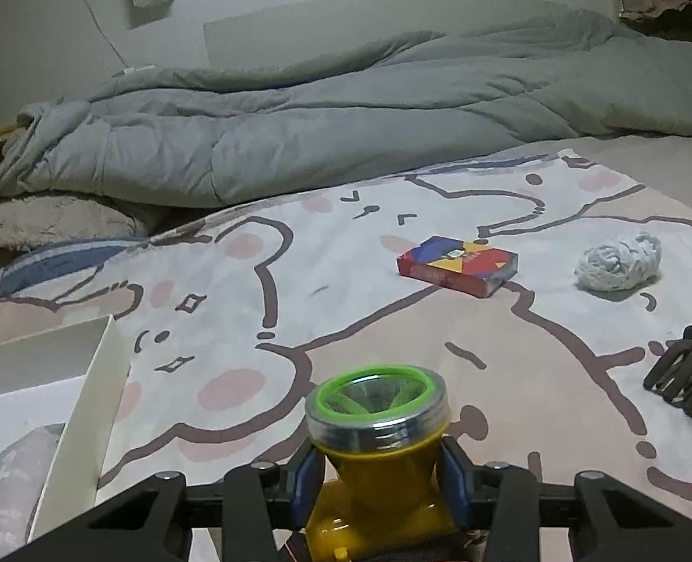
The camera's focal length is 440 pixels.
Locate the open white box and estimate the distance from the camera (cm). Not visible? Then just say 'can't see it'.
(91, 387), 25.0 centimeters
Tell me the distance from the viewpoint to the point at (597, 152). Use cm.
70.5 centimeters
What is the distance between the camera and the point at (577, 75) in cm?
78.6 centimeters
